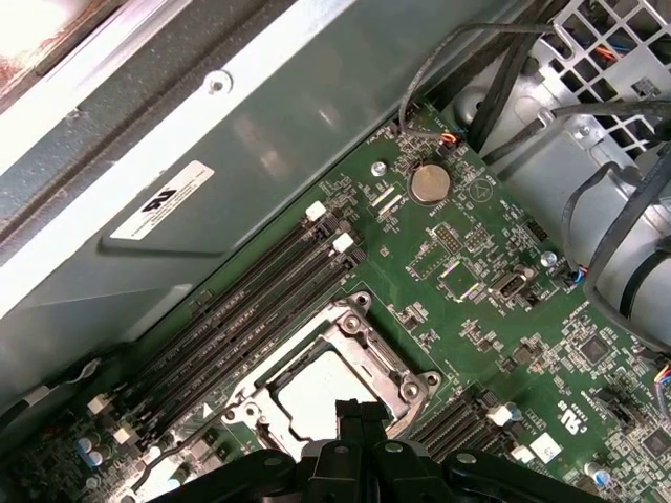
the case wall at column 262, row 136 further than 73 millimeters from cam
Format: JSON
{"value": true}
the surface at column 132, row 472 further than 450 millimeters from cam
Format: JSON
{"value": false}
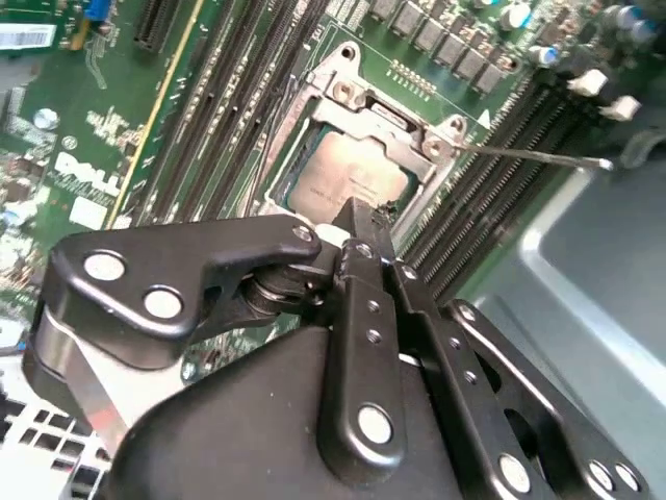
the surface at column 519, row 319 further than 82 millimeters from cam
Format: JSON
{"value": true}
the surface at column 207, row 58 further than 200 millimeters from cam
Format: JSON
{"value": false}
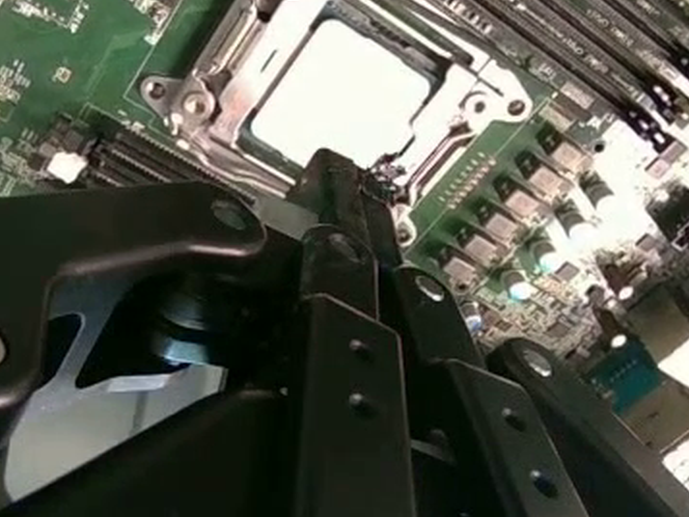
the cover at column 248, row 26 further than 320 millimeters from cam
Format: JSON
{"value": false}
the surface at column 635, row 27 further than 490 millimeters from cam
Format: JSON
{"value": false}
